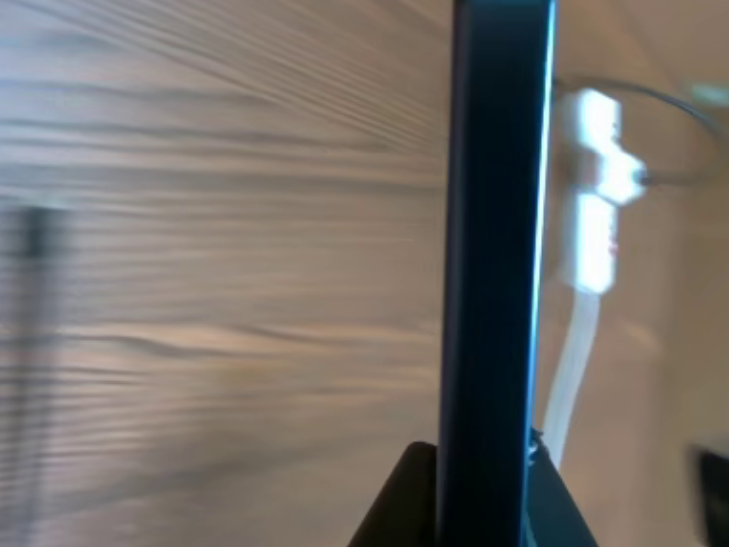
In the comparison between the point at [724, 194] and the point at [16, 184], the closer to the camera is the point at [16, 184].
Along the viewing axis, the point at [400, 412] lies beyond the point at [299, 536] by 6.1cm.
In this image, the depth of the point at [215, 454] is roughly 34.0cm.
Out of the point at [722, 132] and the point at [119, 264], closest to the camera is the point at [119, 264].
The vector from the point at [400, 412] to the point at [724, 194] has a length of 76.3cm.
Taking depth into account, the point at [16, 184] and the point at [215, 454] are 16.4cm apart.
